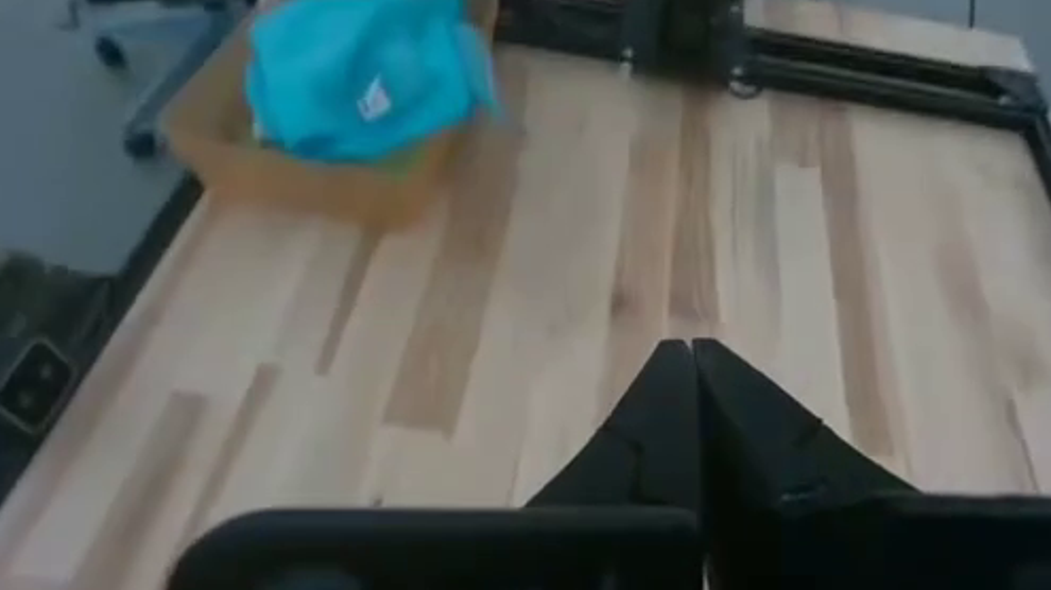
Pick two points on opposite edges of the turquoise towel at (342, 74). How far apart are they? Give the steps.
True span ≈ 16.7 cm
Edges: (252, 105), (476, 30)
Span in pixels = √((476 - 252)² + (105 - 30)²) = 236 px
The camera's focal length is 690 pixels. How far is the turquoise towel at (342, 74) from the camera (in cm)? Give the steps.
Distance from the camera = focal length · true span / span in pixels = 690 · 16.7 / 236 = 48.8 cm
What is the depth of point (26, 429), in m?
0.382
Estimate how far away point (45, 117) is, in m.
1.586
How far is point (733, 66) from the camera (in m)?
0.673
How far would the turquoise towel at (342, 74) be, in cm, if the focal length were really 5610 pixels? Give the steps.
Distance from the camera = focal length · true span / span in pixels = 5610 · 16.7 / 236 = 397.0 cm
